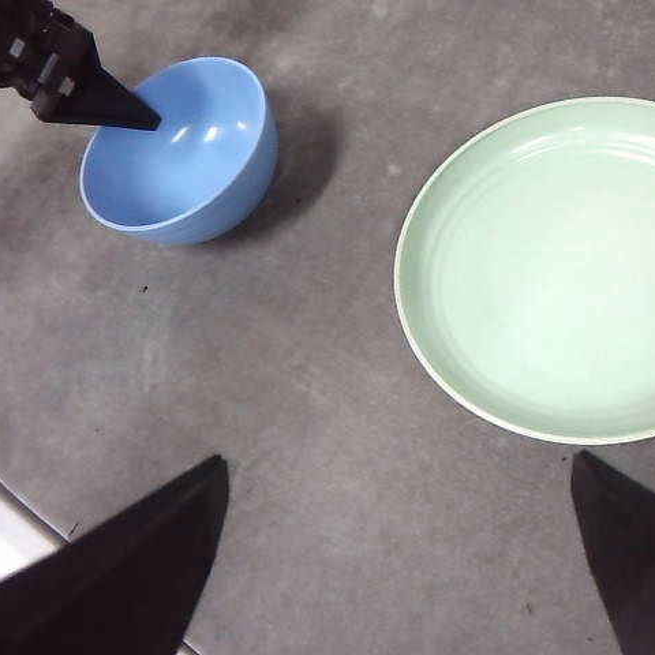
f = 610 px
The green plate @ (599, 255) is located 253 mm from the end effector's fingertips.
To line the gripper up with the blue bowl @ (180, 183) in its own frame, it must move 8 mm up.
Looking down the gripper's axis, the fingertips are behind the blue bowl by 340 mm.
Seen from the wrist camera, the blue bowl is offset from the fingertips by 155 mm to the left.
